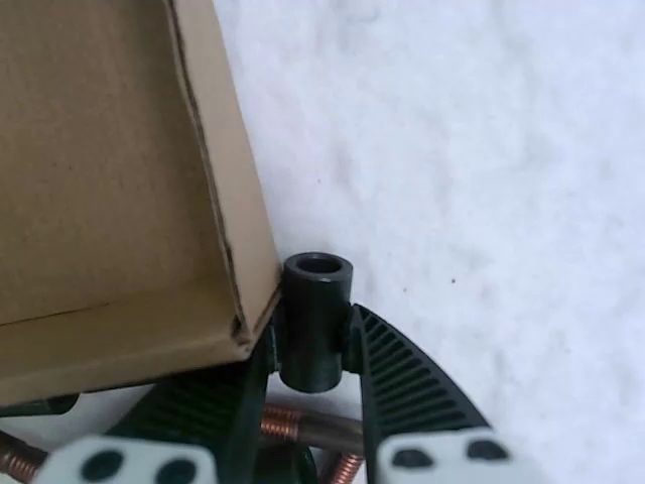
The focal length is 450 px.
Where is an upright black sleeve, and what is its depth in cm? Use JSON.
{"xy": [314, 313], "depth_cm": 11.3}
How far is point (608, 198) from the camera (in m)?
0.116
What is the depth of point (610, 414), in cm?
13.5
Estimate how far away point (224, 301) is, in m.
0.107
